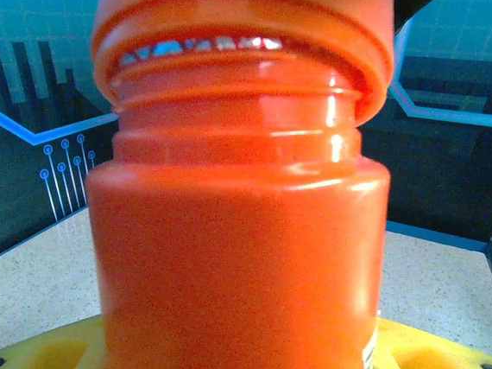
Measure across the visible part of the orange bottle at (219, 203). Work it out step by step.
True size ≈ 4.5 cm
Endpoints: (90, 203), (386, 203)
Apparent size = 386 − 90 = 296 px
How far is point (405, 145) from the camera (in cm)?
59.9
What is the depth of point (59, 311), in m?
0.424
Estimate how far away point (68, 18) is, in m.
0.565
